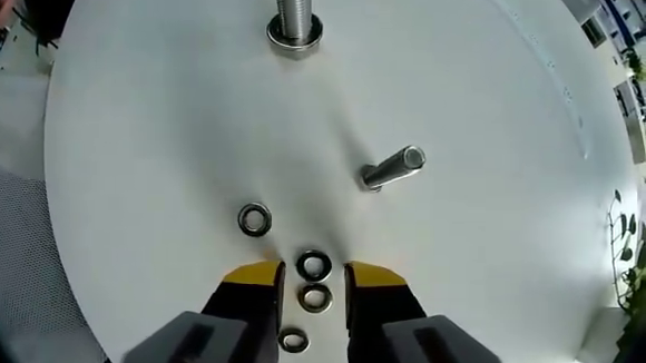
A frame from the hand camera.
| width across the small steel washer near (256,232) (cm) | 2 |
| the large bolt near (295,28) depth (from camera) (cm) | 13 |
| estimated 3D distance, the large bolt near (295,28) to the small steel washer near (256,232) (cm) | 12 |
| the small steel washer near (256,232) distance from lens (cm) | 13 |
